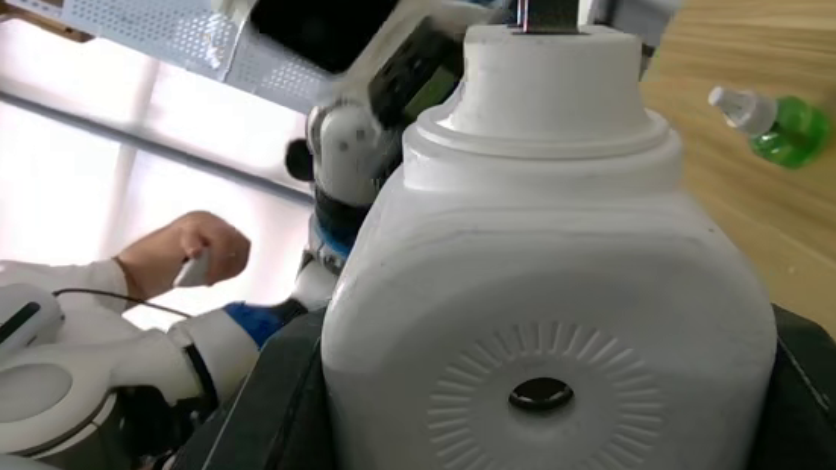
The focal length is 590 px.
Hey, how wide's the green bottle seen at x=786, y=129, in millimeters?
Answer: Around 37 mm.
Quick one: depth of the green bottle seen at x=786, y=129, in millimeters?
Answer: Around 393 mm.
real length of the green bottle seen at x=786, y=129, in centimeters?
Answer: Around 8.9 cm.
